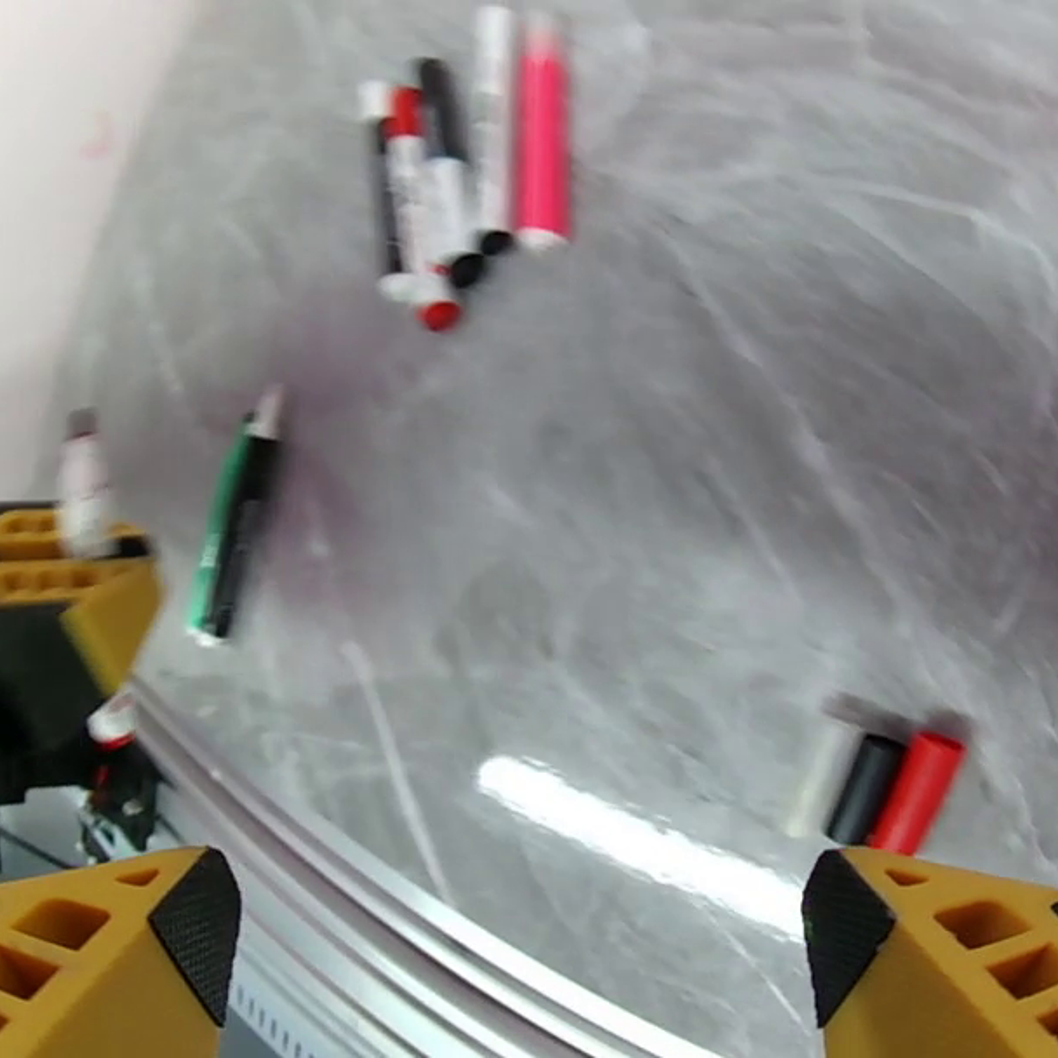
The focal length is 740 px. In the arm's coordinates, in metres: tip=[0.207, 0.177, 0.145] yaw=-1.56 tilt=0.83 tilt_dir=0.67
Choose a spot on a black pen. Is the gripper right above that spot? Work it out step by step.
Black pen: pixel (253, 465)
Where the gripper would land: (785, 748)
Gap right in the image ≈ -0.248 m
Gap up in the image ≈ 0.120 m
Image right, in the arm's axes = (cos(yaw), sin(yaw)) = (cos(-1.56), sin(-1.56)) = (0.011, -1.000)
Image up, in the arm's axes = (-sin(yaw), cos(yaw)) = (1.000, 0.011)
Move = gap right × image right + gap up × image up = -0.248 × (0.011, -1.000) + 0.120 × (1.000, 0.011) = (0.117, 0.249) m
New position = tip + move = (0.207, 0.177) + (0.117, 0.249) = (0.324, 0.426) m
Distance to move = √(0.117² + 0.249²) = 0.275 m
Lined up (within 0.02 m)? 0.275 ≥ 0.02, so no
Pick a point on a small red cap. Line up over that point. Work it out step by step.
Small red cap: pixel (442, 314)
Where the gripper would land: (785, 748)
Gap right in the image ≈ -0.123 m
Gap up in the image ≈ 0.163 m
Image right, in the arm's axes = (cos(yaw), sin(yaw)) = (cos(-1.56), sin(-1.56)) = (0.011, -1.000)
Image up, in the arm's axes = (-sin(yaw), cos(yaw)) = (1.000, 0.011)
Move = gap right × image right + gap up × image up = -0.123 × (0.011, -1.000) + 0.163 × (1.000, 0.011) = (0.162, 0.125) m
New position = tip + move = (0.207, 0.177) + (0.162, 0.125) = (0.369, 0.302) m
Distance to move = √(0.162² + 0.125²) = 0.205 m
Lined up already (within 0.02 m)? 0.205 ≥ 0.02, so no
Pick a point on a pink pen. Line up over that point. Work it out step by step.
Pink pen: pixel (543, 178)
Where the gripper would land: (785, 748)
Gap right in the image ≈ -0.074 m
Gap up in the image ≈ 0.210 m
Image right, in the arm's axes = (cos(yaw), sin(yaw)) = (cos(-1.56), sin(-1.56)) = (0.011, -1.000)
Image up, in the arm's axes = (-sin(yaw), cos(yaw)) = (1.000, 0.011)
Move = gap right × image right + gap up × image up = -0.074 × (0.011, -1.000) + 0.210 × (1.000, 0.011) = (0.209, 0.076) m
New position = tip + move = (0.207, 0.177) + (0.209, 0.076) = (0.416, 0.253) m
Distance to move = √(0.209² + 0.076²) = 0.222 m
Lined up already (within 0.02 m)? 0.222 ≥ 0.02, so no
